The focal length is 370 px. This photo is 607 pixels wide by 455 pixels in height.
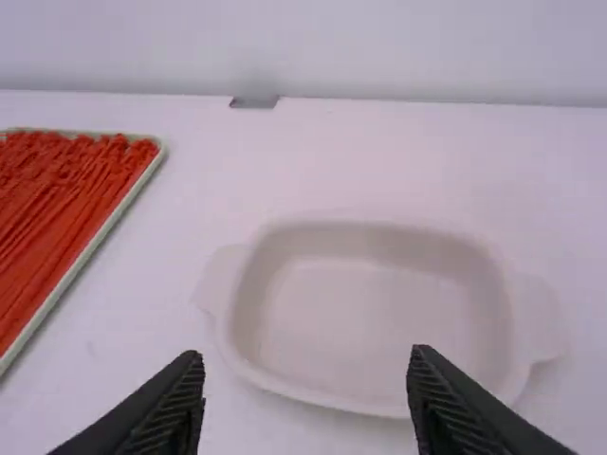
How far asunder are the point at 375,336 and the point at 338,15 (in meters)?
0.377

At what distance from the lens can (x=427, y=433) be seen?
0.082 metres

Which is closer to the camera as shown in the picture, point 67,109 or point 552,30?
point 552,30

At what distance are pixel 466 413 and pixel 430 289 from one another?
23.9cm

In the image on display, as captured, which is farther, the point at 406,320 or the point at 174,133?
the point at 174,133

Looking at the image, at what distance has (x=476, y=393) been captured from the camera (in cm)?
6.7

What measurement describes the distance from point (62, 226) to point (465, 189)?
399 mm

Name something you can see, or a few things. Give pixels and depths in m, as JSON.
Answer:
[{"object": "white shallow plastic dish", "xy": [237, 275], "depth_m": 0.268}, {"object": "small grey bracket", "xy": [253, 100], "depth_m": 0.519}]

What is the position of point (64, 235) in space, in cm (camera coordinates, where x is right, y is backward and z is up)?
(-23.2, -35.6, -0.4)

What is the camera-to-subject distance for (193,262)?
13.16 inches

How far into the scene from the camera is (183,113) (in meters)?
0.509

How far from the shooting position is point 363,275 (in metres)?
0.306

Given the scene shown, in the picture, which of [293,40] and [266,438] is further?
[293,40]

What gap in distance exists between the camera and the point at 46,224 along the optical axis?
366mm

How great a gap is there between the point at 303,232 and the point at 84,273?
204mm

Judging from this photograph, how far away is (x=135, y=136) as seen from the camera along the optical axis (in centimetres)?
45.7

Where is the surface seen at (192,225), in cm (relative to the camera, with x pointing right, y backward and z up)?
(-11.1, -36.5, 0.7)

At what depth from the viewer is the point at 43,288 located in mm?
317
